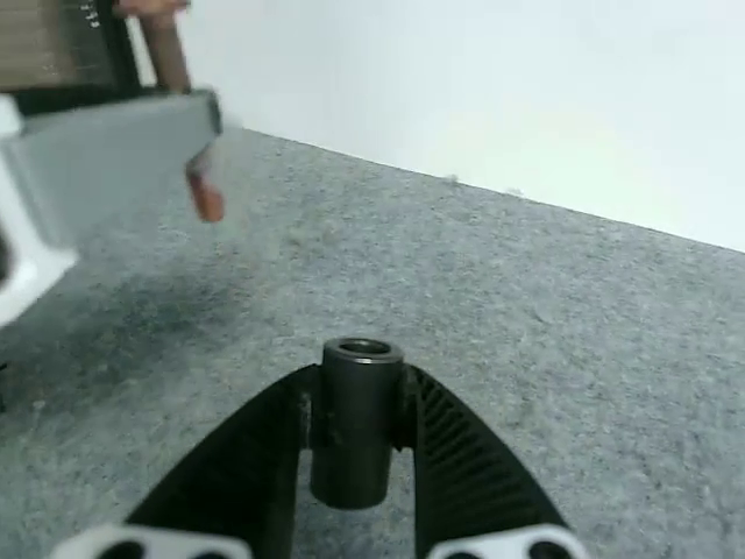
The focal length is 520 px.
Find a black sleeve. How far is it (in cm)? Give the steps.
Pixel: (355, 420)
Edges: (347, 509), (364, 338)
Size in pixels = √((364 − 347)² + (509 − 338)²) = 172 px
Real size ≈ 4.1 cm
Depth = focal length × real size / size in pixels = 520 × 4.1 / 172 = 12.4 cm
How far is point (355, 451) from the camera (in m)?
0.121
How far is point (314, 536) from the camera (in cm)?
21.4
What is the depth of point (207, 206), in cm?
17.7
